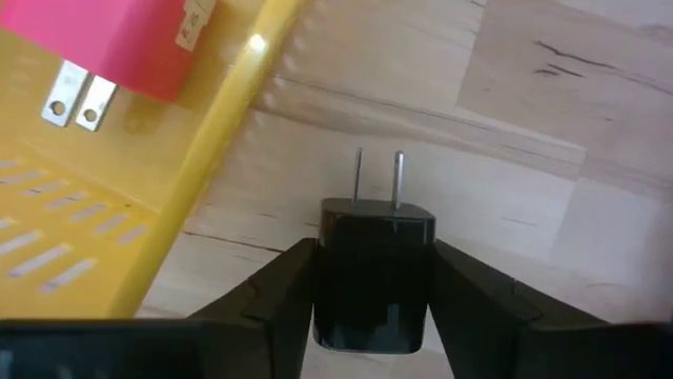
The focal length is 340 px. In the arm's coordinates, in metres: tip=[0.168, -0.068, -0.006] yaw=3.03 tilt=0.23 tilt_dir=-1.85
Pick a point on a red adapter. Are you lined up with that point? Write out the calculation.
Red adapter: at (138, 32)
Where the gripper would land: (370, 249)
Offset right in the image ≈ -0.059 m
Offset up in the image ≈ 0.059 m
Image right, in the arm's axes = (cos(yaw), sin(yaw)) = (cos(3.03), sin(3.03)) = (-0.994, 0.111)
Image up, in the arm's axes = (-sin(yaw), cos(yaw)) = (-0.111, -0.994)
Move = offset right · image right + offset up · image up = -0.059 · (-0.994, 0.111) + 0.059 · (-0.111, -0.994) = (0.052, -0.065) m
Goal = tip + move = (0.168, -0.068) + (0.052, -0.065) = (0.220, -0.133) m
Distance to move = √(0.052² + (-0.065)²) = 0.083 m
Lined up (within 0.02 m)? 0.083 ≥ 0.02, so no
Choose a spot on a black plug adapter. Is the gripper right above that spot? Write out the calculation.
Black plug adapter: at (373, 264)
Where the gripper would land: (370, 249)
Offset right in the image ≈ -0.002 m
Offset up in the image ≈ 0.001 m
Image right, in the arm's axes = (cos(yaw), sin(yaw)) = (cos(3.03), sin(3.03)) = (-0.994, 0.111)
Image up, in the arm's axes = (-sin(yaw), cos(yaw)) = (-0.111, -0.994)
Move = offset right · image right + offset up · image up = -0.002 · (-0.994, 0.111) + 0.001 · (-0.111, -0.994) = (0.002, -0.001) m
Goal = tip + move = (0.168, -0.068) + (0.002, -0.001) = (0.170, -0.069) m
Distance to move = √(0.002² + (-0.001)²) = 0.002 m
Lined up (within 0.02 m)? 0.002 < 0.02, so yes
